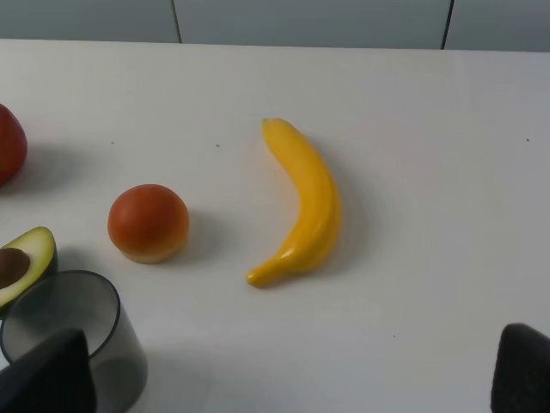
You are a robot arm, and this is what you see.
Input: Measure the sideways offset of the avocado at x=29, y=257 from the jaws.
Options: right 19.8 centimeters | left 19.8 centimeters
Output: left 19.8 centimeters
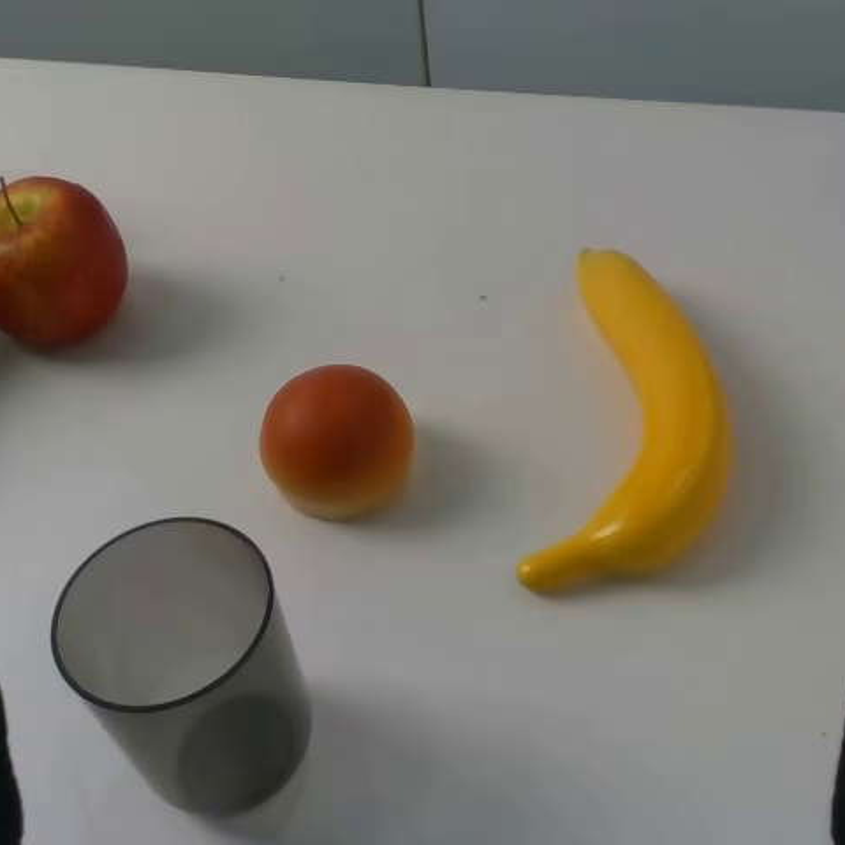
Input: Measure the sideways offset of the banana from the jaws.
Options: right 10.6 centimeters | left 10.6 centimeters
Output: right 10.6 centimeters
